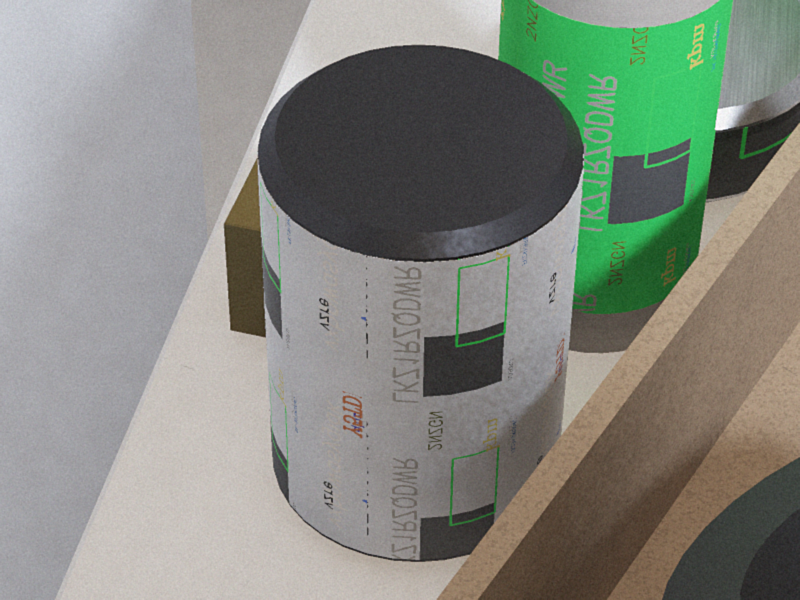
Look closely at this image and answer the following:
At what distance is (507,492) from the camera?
0.548m

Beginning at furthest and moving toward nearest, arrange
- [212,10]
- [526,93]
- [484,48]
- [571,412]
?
[212,10], [484,48], [571,412], [526,93]

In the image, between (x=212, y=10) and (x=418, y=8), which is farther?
(x=212, y=10)

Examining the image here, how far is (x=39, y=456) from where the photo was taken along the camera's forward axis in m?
1.196

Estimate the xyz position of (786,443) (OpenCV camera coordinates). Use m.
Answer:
(0.100, 0.037, 0.585)

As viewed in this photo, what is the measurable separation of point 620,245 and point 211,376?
0.115 metres

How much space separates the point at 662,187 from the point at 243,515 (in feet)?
0.444

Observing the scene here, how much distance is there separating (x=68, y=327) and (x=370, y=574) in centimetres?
67.8

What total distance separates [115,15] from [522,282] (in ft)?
2.435

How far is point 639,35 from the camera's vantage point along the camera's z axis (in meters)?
0.538

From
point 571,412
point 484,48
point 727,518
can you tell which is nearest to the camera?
point 727,518

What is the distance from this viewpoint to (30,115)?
43.09 inches

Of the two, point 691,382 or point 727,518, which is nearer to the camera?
point 727,518

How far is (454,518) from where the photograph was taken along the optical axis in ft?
1.788

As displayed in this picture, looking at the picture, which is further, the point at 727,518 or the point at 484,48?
the point at 484,48

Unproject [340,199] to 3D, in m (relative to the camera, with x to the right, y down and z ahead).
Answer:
(-0.013, -0.022, 0.491)

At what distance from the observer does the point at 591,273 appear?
592mm

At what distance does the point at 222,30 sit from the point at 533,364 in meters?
1.278

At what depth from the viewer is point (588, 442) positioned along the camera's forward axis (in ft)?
1.600

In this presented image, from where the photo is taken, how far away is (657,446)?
0.535 meters

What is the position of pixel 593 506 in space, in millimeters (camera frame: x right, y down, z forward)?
(43, 46, 506)

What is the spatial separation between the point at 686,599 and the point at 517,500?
0.144ft

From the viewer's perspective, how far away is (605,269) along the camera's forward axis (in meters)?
0.591
